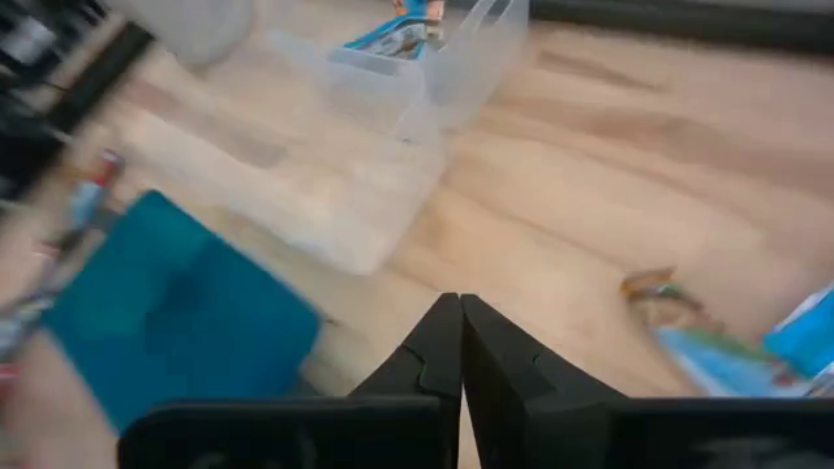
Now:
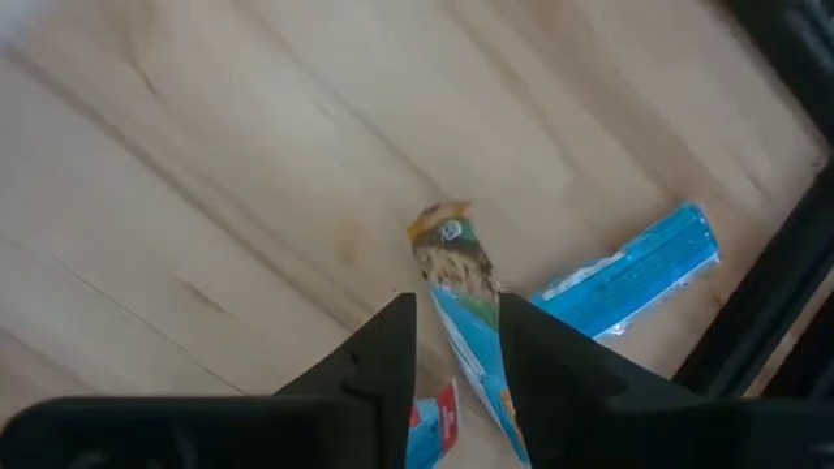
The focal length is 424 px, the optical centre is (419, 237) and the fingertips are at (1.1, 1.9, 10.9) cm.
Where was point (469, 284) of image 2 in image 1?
[685, 321]
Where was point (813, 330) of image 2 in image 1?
out of view
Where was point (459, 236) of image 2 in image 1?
[665, 289]
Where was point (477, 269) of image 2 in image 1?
[690, 308]
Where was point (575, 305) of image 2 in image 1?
[813, 327]
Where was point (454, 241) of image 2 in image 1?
[662, 293]
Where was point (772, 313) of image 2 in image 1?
out of view
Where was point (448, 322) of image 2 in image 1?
[680, 356]
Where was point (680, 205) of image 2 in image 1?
out of view
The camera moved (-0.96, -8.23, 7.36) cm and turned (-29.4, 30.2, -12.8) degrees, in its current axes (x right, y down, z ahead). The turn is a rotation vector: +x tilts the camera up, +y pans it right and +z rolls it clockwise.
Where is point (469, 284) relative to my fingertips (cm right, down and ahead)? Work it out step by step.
In image 1: (685, 321)
Lens distortion: small
Without the rotation = (685, 321) rotated by (29.4, -30.2, 12.8) degrees = (434, 125)
Shift in y = 125 - 284 = -159 px
Pixels from centre = 125 - 237 = -112 px
Depth = (focal length × move down - pixels from centre × move ahead) / shift = (424 × (-8.23) - (-112) × 7.36) / (-159) = (-3489.52 - (-824.32)) / (-159) = -2665.2 / (-159) = 16.8 cm
Right of the camera = (x - centre x) × depth / focal length = (469 - 419) × 16.8 / 424 = 2.0 cm
Down from the camera = (y - centre y) × depth / focal length = (284 - 237) × 16.8 / 424 = 1.9 cm
From the fingertips = (right, down, depth) - fingertips = (2.0, 1.9, 16.8) - (1.1, 1.9, 10.9) = (0.9, 0.0, 5.9) cm
Between the fingers? no
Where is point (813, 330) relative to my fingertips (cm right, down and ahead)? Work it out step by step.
In image 1: out of view, so can't triangulate
Estimated depth ≈ 23.5 cm
Right of the camera ≈ 22.1 cm
Down from the camera ≈ 5.2 cm
From the fingertips = (right, down, depth) - fingertips = (22.1, 5.2, 23.5) - (1.1, 1.9, 10.9) = (21.0, 3.3, 12.6) cm
Between the fingers? no
